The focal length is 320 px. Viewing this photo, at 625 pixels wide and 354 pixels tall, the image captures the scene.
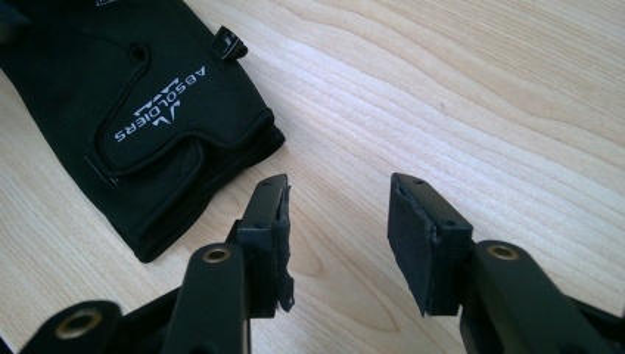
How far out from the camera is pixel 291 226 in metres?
0.155

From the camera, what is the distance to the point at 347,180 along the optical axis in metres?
0.159

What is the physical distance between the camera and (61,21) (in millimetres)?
174

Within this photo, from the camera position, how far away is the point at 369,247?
149 millimetres

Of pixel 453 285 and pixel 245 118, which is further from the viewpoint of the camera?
pixel 245 118

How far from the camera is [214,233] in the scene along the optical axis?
0.516ft

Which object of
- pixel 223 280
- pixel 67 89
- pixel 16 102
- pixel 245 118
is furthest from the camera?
pixel 16 102

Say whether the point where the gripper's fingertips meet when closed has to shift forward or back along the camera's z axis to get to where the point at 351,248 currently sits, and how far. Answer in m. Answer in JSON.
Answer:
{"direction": "forward", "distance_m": 0.037}

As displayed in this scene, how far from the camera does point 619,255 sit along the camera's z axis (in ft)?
0.455

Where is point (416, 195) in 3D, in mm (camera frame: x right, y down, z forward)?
(29, 5, 87)

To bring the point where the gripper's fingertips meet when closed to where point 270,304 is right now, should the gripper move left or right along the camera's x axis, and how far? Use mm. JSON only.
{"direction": "left", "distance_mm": 19}

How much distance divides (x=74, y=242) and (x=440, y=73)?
0.692 feet

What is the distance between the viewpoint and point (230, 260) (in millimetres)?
67

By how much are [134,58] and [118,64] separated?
0.013 metres

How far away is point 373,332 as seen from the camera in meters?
0.138

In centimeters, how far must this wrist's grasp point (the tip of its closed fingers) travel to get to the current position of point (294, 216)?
4.8

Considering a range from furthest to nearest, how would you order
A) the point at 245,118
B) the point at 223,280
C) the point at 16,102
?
the point at 16,102 > the point at 245,118 > the point at 223,280

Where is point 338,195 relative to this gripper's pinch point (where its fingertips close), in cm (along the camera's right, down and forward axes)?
(0.4, 0.0, 4.5)

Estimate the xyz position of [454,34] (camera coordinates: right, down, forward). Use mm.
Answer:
(80, -80, 177)

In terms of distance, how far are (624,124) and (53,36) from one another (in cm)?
29.7

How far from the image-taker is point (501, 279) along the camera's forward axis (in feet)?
0.199

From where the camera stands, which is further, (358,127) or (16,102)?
(16,102)

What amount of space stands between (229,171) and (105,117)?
0.061m

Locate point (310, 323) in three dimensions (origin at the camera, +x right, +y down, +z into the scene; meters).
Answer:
(0.000, 0.065, 0.142)

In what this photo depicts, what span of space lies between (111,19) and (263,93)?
89 mm

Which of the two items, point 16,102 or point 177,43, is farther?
point 16,102

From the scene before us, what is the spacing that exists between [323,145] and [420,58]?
2.89 inches
